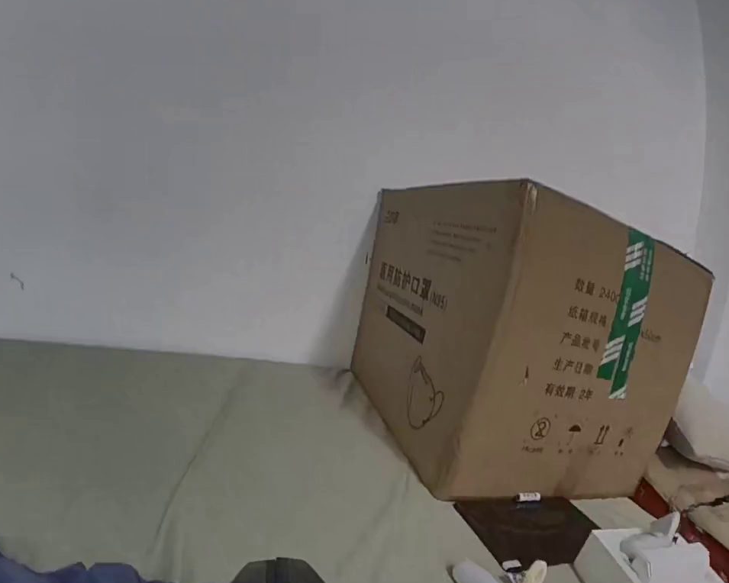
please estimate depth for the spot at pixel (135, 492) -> That's 454 mm.
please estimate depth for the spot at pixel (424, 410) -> That's 737 mm.
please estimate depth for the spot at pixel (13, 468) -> That's 415 mm.
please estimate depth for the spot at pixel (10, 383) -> That's 647 mm.
